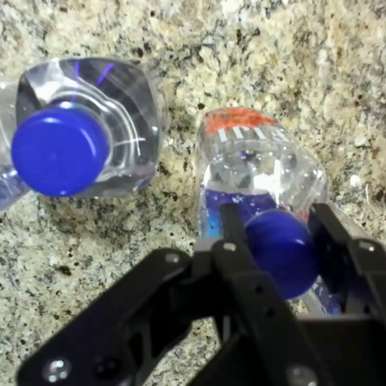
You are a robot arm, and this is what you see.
estimated depth of the spot at (97, 134)	5.4 inches.
point-to-point distance the spot at (97, 134)–the spot at (129, 366)	3.2 inches.
viewer distance to the spot at (129, 366)	3.3 inches.
the spot at (128, 226) z-depth	13.2 inches.
line length the spot at (42, 177) to the spot at (128, 226)	8.1 inches.
spatial distance the spot at (275, 31) to the spot at (68, 60)	7.1 inches.
